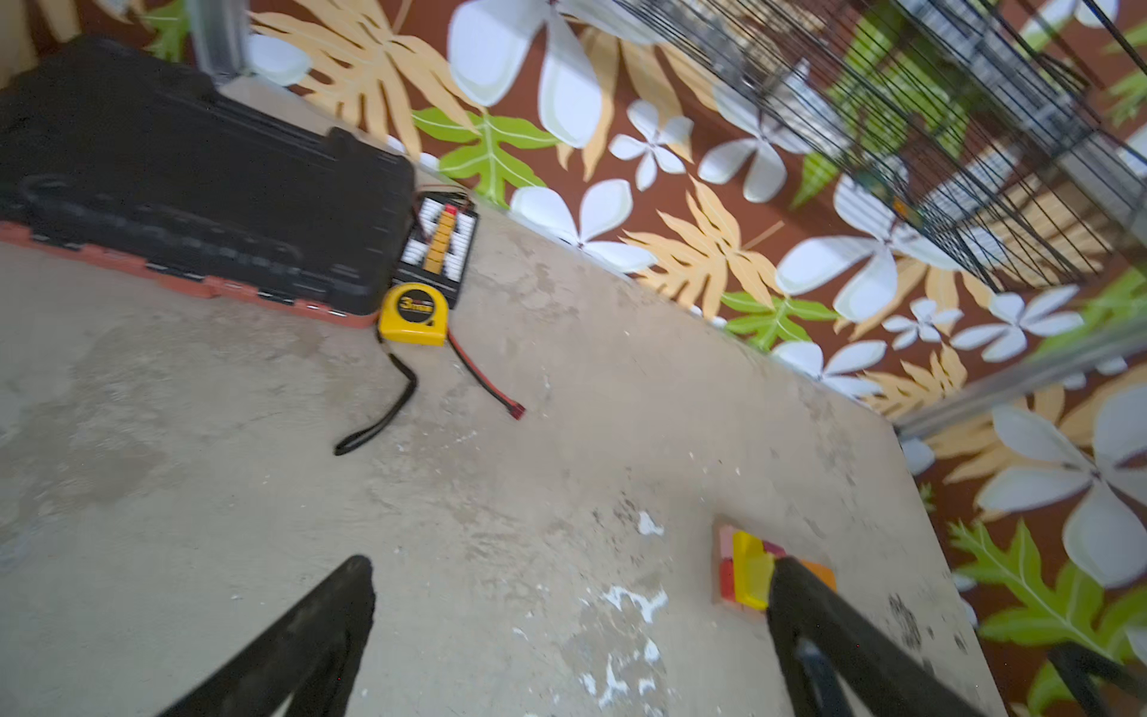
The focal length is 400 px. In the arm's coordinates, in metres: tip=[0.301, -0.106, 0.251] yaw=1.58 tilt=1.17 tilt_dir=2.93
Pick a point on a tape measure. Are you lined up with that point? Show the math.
Tape measure: at (412, 319)
Going straight down, the gripper lands at: (400, 649)
Gap right in the picture ≈ -0.048 m (measured in the arm's xy plane; from this camera angle, the point appears right of the landing spot)
Gap up in the picture ≈ 0.232 m
Picture right, in the arm's axes = (cos(yaw), sin(yaw)) = (cos(1.58), sin(1.58)) = (-0.009, 1.000)
Picture up, in the arm's axes = (-sin(yaw), cos(yaw)) = (-1.000, -0.009)
Move = gap right · picture right + gap up · picture up = -0.048 · (-0.009, 1.000) + 0.232 · (-1.000, -0.009) = (-0.232, -0.050) m
Goal = tip + move = (0.301, -0.106) + (-0.232, -0.050) = (0.069, -0.156) m
Length of the move = √((-0.232)² + (-0.050)²) = 0.237 m
Lined up (within 0.02 m)? 0.237 ≥ 0.02, so no
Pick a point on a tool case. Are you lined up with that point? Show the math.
Tool case: at (153, 180)
Going straight down, the gripper lands at: (400, 649)
Gap right in the picture ≈ -0.241 m
Gap up in the picture ≈ 0.257 m
Picture right, in the arm's axes = (cos(yaw), sin(yaw)) = (cos(1.58), sin(1.58)) = (-0.009, 1.000)
Picture up, in the arm's axes = (-sin(yaw), cos(yaw)) = (-1.000, -0.009)
Move = gap right · picture right + gap up · picture up = -0.241 · (-0.009, 1.000) + 0.257 · (-1.000, -0.009) = (-0.255, -0.243) m
Goal = tip + move = (0.301, -0.106) + (-0.255, -0.243) = (0.046, -0.349) m
Length of the move = √((-0.255)² + (-0.243)²) = 0.352 m
Lined up (within 0.02 m)? 0.352 ≥ 0.02, so no
